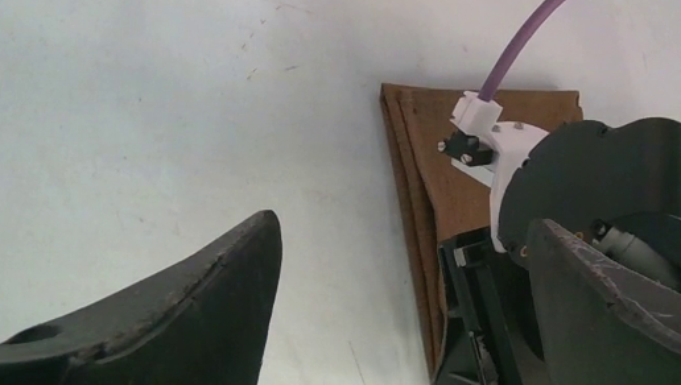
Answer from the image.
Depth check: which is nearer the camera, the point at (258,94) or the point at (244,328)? That would be the point at (244,328).
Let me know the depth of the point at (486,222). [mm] Close to 439 mm.
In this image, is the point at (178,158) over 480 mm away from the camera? no
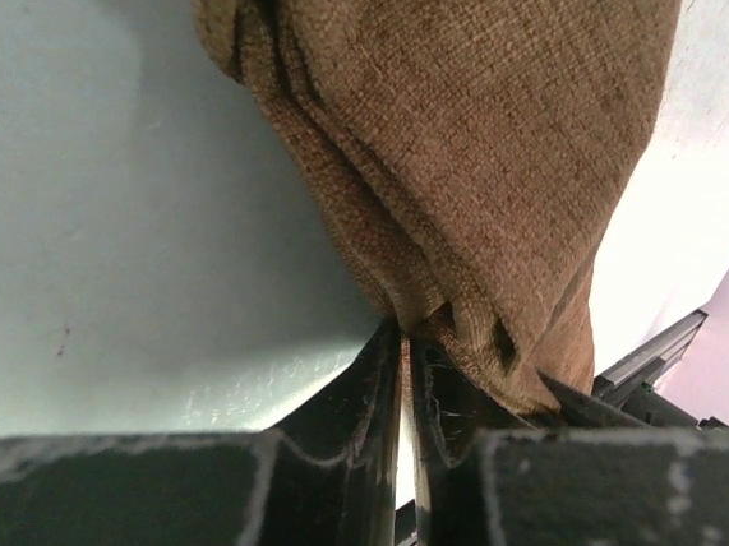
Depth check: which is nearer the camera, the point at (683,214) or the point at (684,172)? That would be the point at (684,172).
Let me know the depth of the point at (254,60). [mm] Close to 75 mm.
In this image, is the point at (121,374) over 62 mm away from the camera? yes
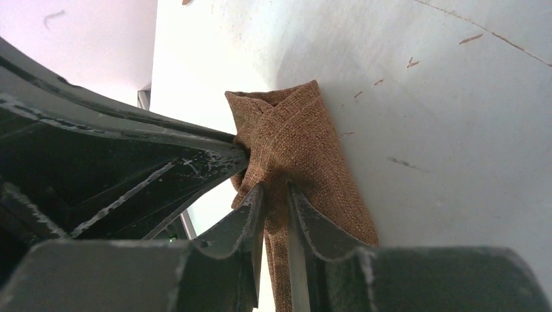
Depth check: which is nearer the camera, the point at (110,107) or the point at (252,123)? That would be the point at (110,107).
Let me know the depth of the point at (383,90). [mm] Close to 114 mm.
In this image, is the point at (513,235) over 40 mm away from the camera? yes
